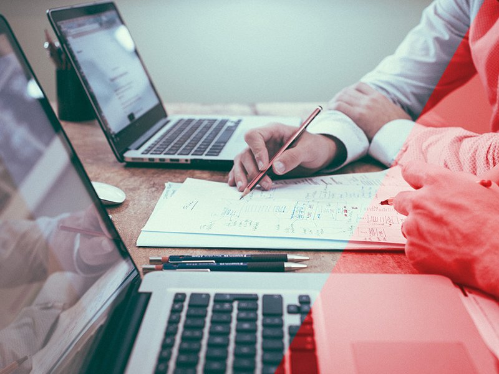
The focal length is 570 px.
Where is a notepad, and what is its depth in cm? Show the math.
Location: (279, 214)
Opposite edges: (148, 220), (403, 216)
Apparent size = √((403 − 148)² + (220 − 216)²) = 255 px
Physical size ≈ 26.3 cm
Distance = focal length × physical size ÷ apparent size = 570 × 26.3 ÷ 255 = 58.8 cm
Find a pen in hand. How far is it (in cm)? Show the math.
Location: (281, 151)
Opposite edges: (239, 199), (321, 106)
Apparent size = √((321 − 239)² + (199 − 106)²) = 124 px
Physical size ≈ 14.1 cm
Distance = focal length × physical size ÷ apparent size = 570 × 14.1 ÷ 124 = 64.8 cm
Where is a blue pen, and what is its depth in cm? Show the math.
Location: (226, 267)
Opposite edges: (142, 267), (305, 267)
Apparent size = 305 − 142 = 163 px
Physical size ≈ 14.7 cm
Distance = focal length × physical size ÷ apparent size = 570 × 14.7 ÷ 163 = 51.4 cm
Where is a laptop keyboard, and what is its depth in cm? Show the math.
Location: (194, 137)
Opposite edges: (141, 152), (240, 122)
Apparent size = √((240 − 141)² + (152 − 122)²) = 103 px
Physical size ≈ 14.3 cm
Distance = focal length × physical size ÷ apparent size = 570 × 14.3 ÷ 103 = 79.1 cm
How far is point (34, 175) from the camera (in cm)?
43.9
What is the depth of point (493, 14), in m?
0.75
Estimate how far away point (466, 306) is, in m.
0.47
